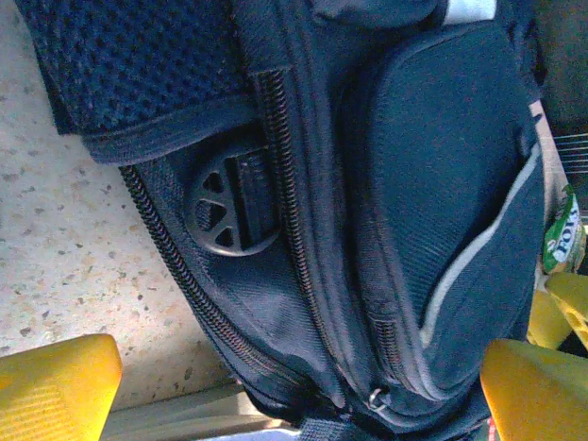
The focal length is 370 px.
Between the spot at <445, 220> and the spot at <382, 190>, the object deeper in the scene is the spot at <445, 220>.
Looking at the spot at <557, 159> and the spot at <348, 220>, what sits nearer the lens is the spot at <348, 220>.
Looking through the camera, the spot at <344, 328> is about 13 centimetres away.
The spot at <124, 349> has a depth from the camera of 14 centimetres.
